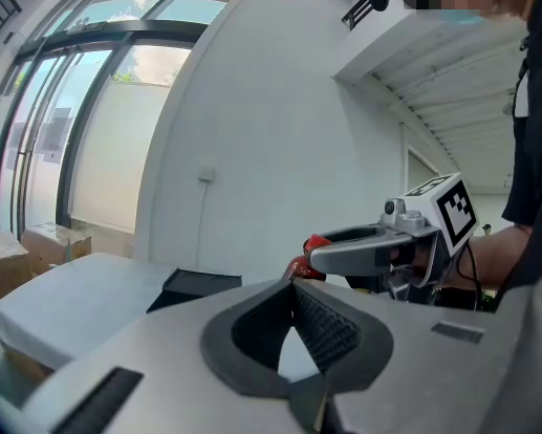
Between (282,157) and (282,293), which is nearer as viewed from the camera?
(282,293)

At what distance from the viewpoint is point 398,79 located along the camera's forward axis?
101.2 cm

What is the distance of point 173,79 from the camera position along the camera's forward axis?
3.320 feet

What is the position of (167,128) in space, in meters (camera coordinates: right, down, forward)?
(-0.634, -0.513, 0.783)

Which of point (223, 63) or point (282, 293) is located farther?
point (223, 63)

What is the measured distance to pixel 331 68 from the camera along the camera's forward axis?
1.079 meters

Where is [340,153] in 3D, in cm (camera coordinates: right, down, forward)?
(56.6, -52.1, 116.2)

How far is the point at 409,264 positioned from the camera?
0.126m

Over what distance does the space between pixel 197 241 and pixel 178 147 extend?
57.1 centimetres

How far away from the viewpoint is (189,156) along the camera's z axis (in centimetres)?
85.3

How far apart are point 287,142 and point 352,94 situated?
971 millimetres

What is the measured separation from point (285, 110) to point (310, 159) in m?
0.411

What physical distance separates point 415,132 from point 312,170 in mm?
1990

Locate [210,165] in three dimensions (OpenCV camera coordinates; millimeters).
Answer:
(-368, -305, 894)

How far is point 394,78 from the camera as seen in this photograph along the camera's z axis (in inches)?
40.33

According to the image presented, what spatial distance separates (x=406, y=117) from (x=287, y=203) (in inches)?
79.56

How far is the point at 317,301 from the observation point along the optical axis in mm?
82

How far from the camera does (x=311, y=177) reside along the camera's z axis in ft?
3.603

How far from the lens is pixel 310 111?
105.3 cm

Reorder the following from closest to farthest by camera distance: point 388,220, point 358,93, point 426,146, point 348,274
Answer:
point 348,274 < point 388,220 < point 358,93 < point 426,146

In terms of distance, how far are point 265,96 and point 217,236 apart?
1003 millimetres

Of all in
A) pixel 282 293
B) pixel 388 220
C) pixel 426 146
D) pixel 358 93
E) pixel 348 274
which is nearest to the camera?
pixel 282 293

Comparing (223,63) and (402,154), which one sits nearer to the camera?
(223,63)
